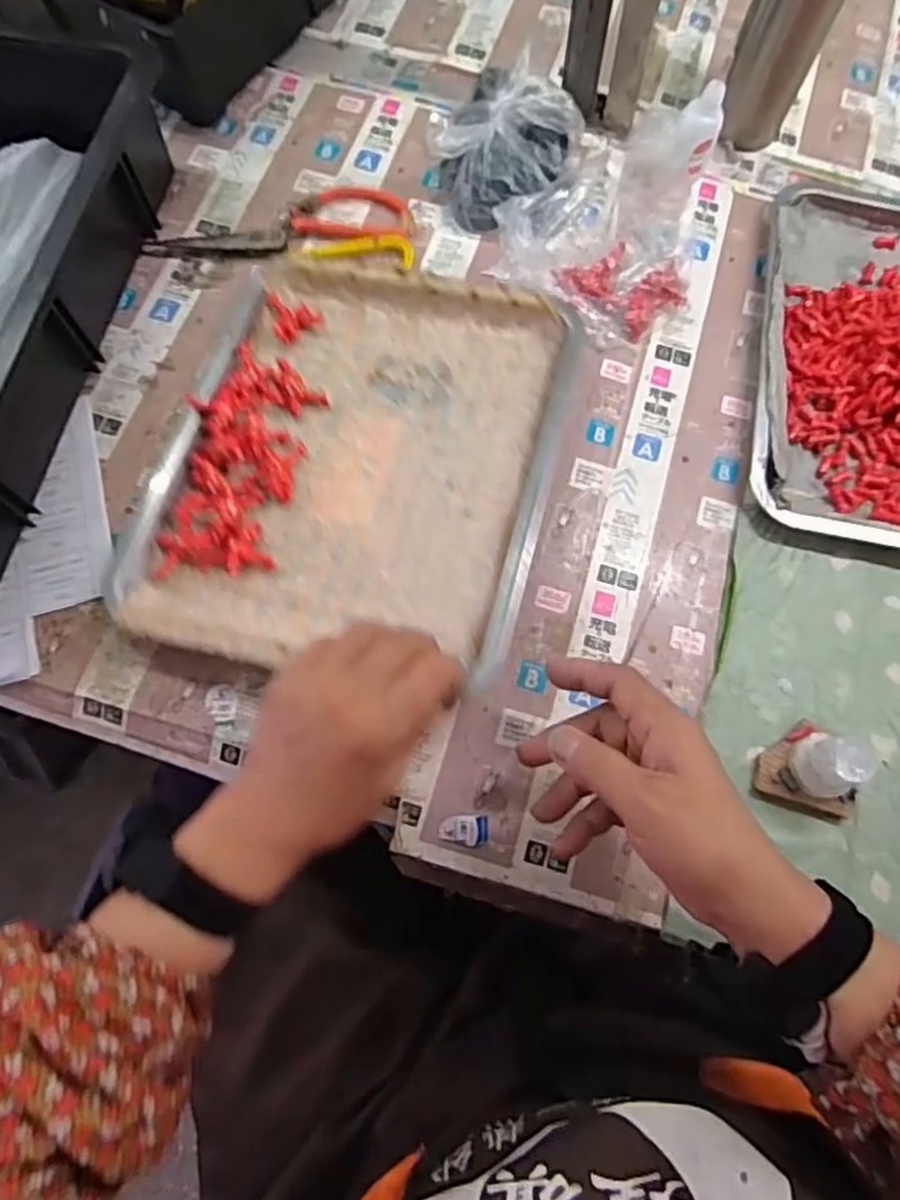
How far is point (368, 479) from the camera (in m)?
0.465
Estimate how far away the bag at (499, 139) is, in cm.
55.9
